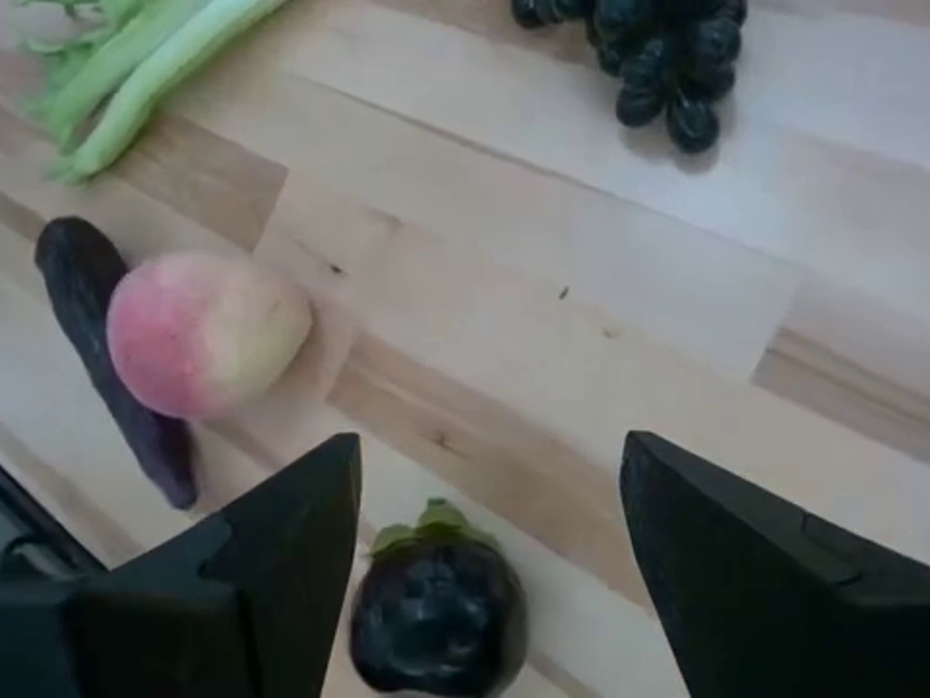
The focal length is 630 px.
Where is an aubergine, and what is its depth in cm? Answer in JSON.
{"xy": [82, 264], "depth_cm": 31.7}
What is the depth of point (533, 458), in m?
0.25
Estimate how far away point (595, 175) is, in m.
0.25
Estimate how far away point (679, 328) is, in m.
0.23
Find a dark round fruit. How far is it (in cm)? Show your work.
Pixel: (692, 125)
Endpoints: (692, 99), (692, 154)
Size in pixels = 154 − 99 = 55 px
Real size ≈ 1.8 cm
Depth = focal length × real size ÷ size in pixels = 630 × 1.8 ÷ 55 = 20.6 cm
